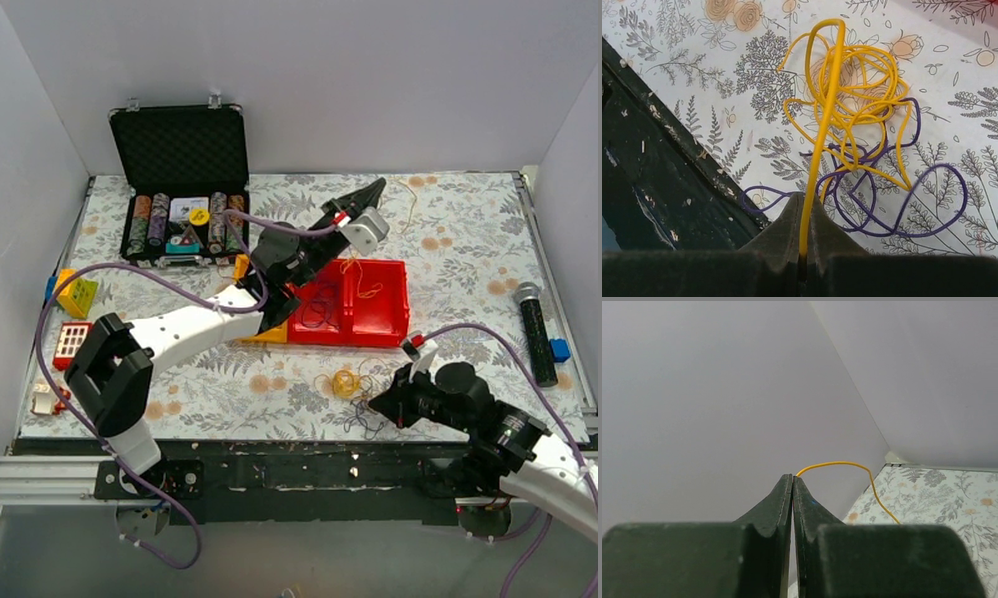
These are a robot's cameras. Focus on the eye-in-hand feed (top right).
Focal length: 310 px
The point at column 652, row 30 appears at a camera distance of 0.34 m.
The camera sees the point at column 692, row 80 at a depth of 0.30 m.
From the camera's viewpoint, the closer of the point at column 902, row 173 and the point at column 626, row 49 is the point at column 902, row 173.
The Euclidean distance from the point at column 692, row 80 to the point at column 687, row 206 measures 0.12 m.
